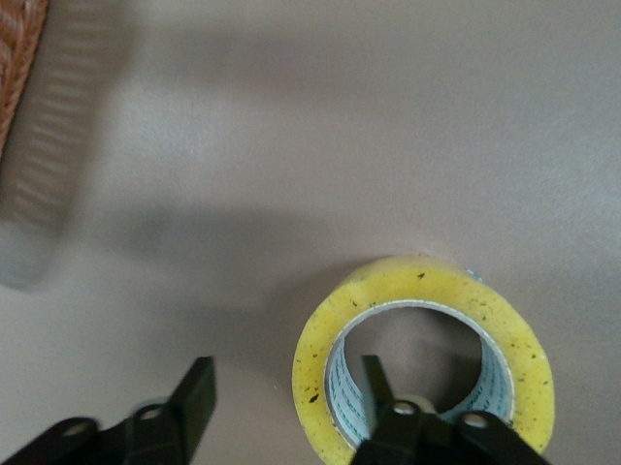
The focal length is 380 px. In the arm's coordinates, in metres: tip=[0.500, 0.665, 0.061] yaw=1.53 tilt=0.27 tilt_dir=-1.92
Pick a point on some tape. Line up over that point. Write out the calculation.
Tape: pixel (426, 290)
Going straight down, the gripper lands at: (295, 360)
Gap right in the image ≈ 0.058 m
Gap up in the image ≈ 0.035 m
Image right, in the arm's axes = (cos(yaw), sin(yaw)) = (cos(1.53), sin(1.53)) = (0.041, 0.999)
Image up, in the arm's axes = (-sin(yaw), cos(yaw)) = (-0.999, 0.041)
Move = gap right × image right + gap up × image up = 0.058 × (0.041, 0.999) + 0.035 × (-0.999, 0.041) = (-0.033, 0.059) m
New position = tip + move = (0.500, 0.665) + (-0.033, 0.059) = (0.467, 0.724) m
Distance to move = √((-0.033)² + 0.059²) = 0.068 m
Lined up already (within 0.02 m)? 0.068 ≥ 0.02, so no
